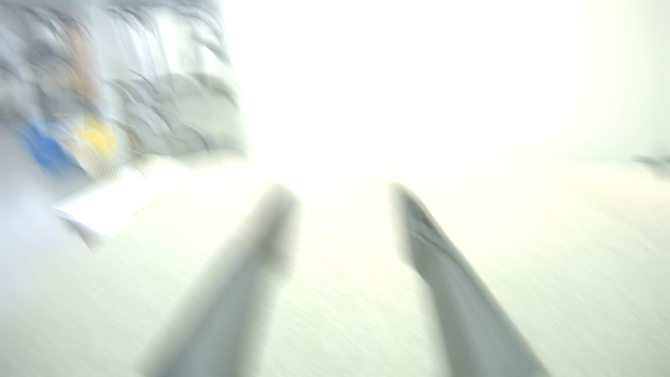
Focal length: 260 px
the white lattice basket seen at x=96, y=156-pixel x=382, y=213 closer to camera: Pixel x=382, y=213.
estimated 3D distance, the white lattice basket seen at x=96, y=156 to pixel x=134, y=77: 41.4 cm.
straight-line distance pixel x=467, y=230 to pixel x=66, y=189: 163.2 cm.
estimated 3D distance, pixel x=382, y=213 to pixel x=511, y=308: 16.1 cm.
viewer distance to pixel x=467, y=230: 29.7 cm.
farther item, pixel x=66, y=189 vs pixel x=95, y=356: Pixel x=66, y=189.
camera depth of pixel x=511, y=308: 21.7 cm.
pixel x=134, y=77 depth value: 113.1 cm.
